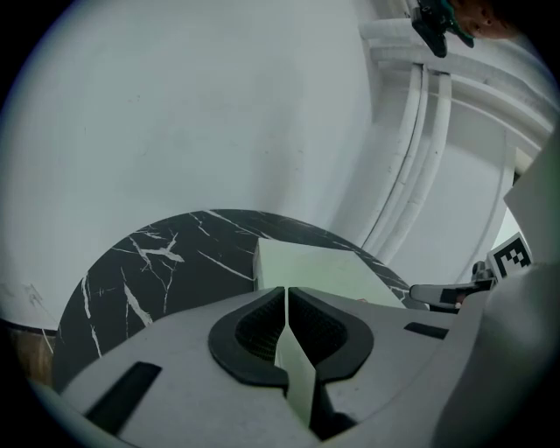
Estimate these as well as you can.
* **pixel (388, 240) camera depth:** 60.1 centimeters
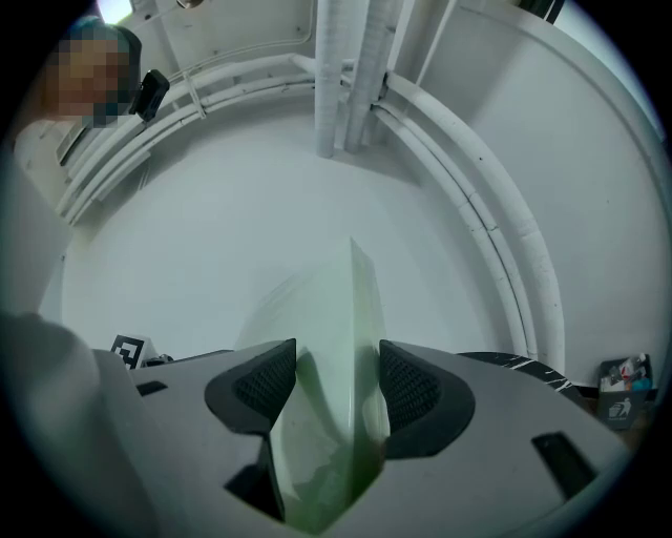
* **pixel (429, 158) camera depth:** 56.1 centimeters
